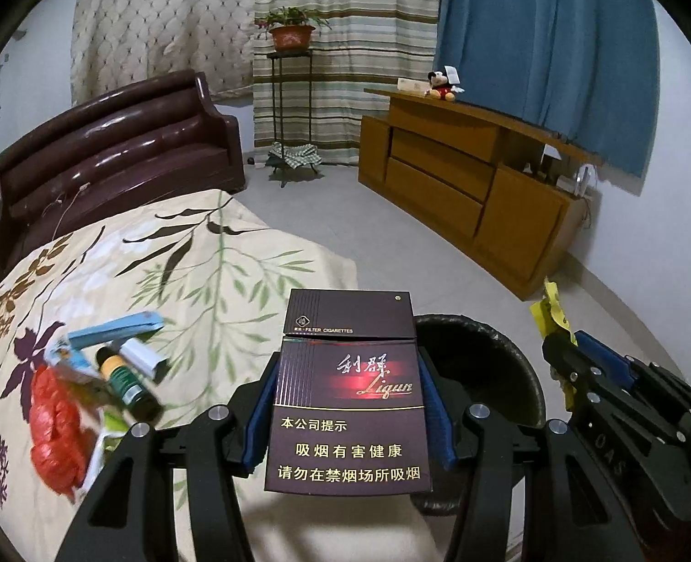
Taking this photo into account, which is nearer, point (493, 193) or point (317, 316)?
point (317, 316)

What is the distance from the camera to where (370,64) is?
156.4 cm

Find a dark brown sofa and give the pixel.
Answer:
[115,154]

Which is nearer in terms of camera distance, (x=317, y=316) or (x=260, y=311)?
(x=317, y=316)

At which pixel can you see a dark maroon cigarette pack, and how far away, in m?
[349, 406], 0.089 m

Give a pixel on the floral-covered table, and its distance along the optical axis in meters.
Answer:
[184, 278], 0.231 meters

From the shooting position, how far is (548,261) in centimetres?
95.7

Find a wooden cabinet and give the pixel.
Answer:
(481, 191)

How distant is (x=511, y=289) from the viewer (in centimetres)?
110.3

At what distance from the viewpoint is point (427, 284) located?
1127 mm

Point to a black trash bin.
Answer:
(495, 370)

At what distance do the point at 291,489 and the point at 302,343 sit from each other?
0.06 meters

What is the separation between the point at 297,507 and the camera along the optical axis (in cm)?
10.5

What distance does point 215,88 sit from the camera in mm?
1678

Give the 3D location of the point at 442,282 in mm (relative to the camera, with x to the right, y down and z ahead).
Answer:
(411, 4, 1145)

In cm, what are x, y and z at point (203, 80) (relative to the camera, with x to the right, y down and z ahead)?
(-109.3, -155.4, 154.5)

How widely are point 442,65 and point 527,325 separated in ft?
5.29

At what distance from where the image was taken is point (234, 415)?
73mm

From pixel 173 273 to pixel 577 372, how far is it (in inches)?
12.39

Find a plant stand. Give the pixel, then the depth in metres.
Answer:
(289, 54), 1.356 metres

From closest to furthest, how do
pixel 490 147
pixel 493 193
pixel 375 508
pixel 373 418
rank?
pixel 373 418, pixel 375 508, pixel 490 147, pixel 493 193

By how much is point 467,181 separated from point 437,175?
0.18m

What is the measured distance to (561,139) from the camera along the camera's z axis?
714 mm
